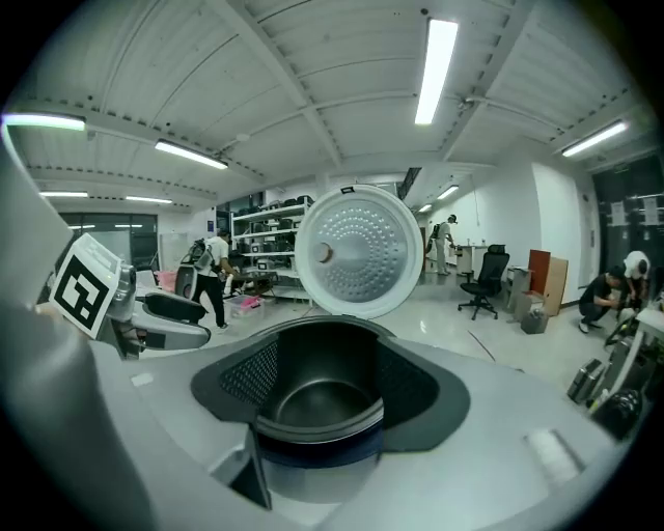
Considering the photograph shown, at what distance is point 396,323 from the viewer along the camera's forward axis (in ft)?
6.58

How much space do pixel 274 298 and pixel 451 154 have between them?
4.58 meters

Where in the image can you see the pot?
(316, 399)

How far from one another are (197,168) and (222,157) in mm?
761

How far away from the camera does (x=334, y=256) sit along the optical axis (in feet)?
1.09

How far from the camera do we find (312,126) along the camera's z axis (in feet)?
5.45

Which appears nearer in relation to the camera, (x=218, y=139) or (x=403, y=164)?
(x=218, y=139)

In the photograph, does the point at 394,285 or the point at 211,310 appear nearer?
the point at 394,285

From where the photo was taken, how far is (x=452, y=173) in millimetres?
2968

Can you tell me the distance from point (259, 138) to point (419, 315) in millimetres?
3710

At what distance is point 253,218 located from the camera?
10.849 ft

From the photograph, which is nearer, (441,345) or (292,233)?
(441,345)

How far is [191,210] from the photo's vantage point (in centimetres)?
448.4

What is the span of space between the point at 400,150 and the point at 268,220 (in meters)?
3.23

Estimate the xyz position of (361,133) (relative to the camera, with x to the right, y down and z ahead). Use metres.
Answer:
(0.517, -2.017, 2.054)

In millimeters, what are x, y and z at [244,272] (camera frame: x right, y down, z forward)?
(-1870, 258, 3224)

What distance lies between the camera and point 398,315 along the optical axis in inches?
86.53

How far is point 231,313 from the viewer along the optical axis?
7.578 ft
